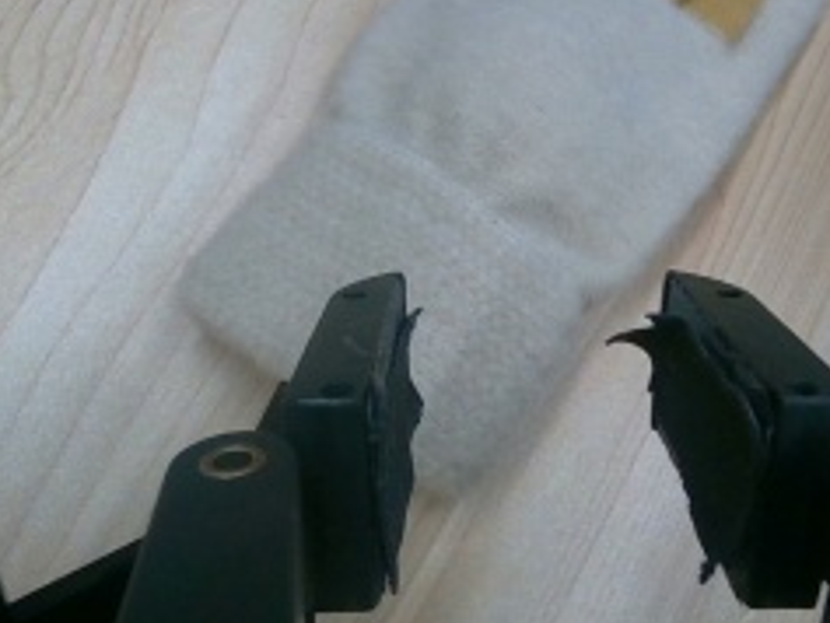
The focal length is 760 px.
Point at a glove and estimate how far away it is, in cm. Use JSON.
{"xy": [541, 103], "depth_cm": 16.0}
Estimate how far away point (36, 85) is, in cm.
16.9
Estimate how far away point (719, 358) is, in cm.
8.8
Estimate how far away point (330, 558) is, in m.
0.082
